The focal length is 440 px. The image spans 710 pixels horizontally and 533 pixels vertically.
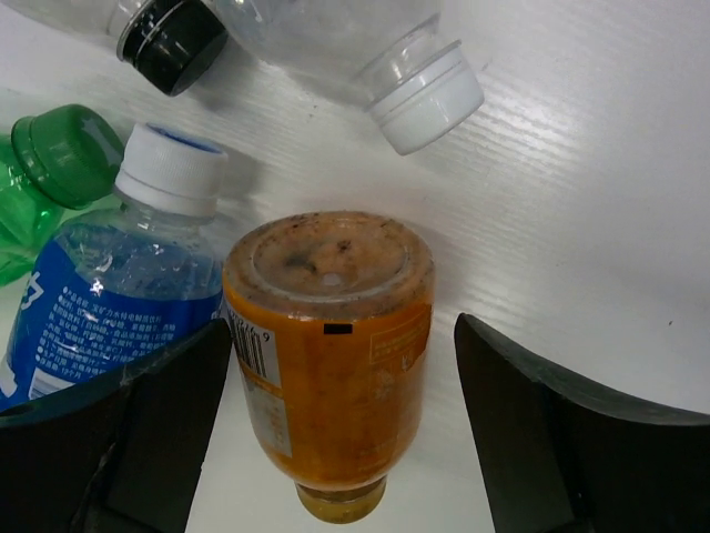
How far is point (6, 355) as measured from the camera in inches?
5.42

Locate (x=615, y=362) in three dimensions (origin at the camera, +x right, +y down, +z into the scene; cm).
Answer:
(11.0, 4.0, 18.6)

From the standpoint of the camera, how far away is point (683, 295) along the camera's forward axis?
0.175 meters

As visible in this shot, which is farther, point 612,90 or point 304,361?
point 612,90

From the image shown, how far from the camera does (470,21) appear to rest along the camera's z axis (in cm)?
14.6

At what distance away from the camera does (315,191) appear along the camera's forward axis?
0.168 meters

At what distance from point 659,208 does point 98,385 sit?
18.9cm

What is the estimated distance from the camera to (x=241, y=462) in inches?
8.44

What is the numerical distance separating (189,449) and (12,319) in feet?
0.454

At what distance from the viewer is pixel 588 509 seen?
0.219 feet

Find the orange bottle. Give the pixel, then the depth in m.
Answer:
[331, 334], 0.106 m

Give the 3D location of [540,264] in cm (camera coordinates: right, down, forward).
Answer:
(7.3, -0.2, 17.3)

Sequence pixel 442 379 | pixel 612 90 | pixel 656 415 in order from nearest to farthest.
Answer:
pixel 656 415, pixel 612 90, pixel 442 379

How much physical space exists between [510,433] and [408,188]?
3.85 inches

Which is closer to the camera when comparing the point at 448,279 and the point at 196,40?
the point at 196,40

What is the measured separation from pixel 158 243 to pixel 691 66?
0.187 m

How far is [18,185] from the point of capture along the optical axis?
135 mm

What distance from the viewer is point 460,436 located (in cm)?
20.2
